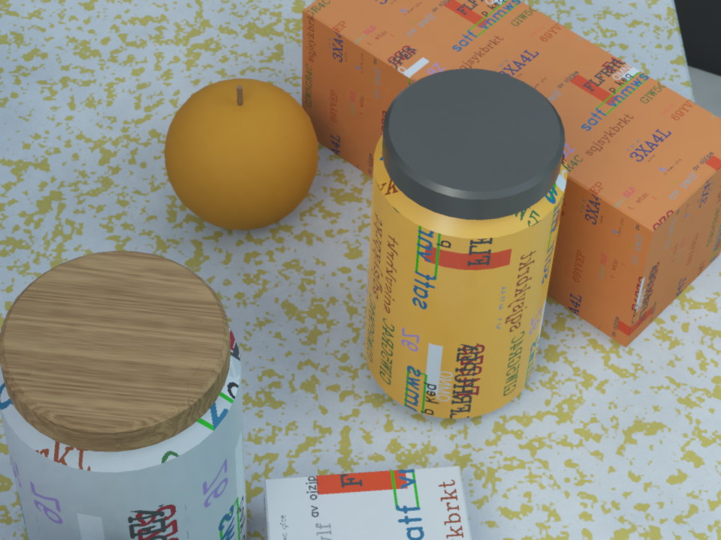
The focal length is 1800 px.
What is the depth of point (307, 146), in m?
0.784
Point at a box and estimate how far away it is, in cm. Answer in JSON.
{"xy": [605, 108], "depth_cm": 75.9}
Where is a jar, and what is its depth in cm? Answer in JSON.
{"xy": [462, 240], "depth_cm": 65.6}
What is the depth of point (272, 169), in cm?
77.1
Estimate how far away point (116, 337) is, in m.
0.605
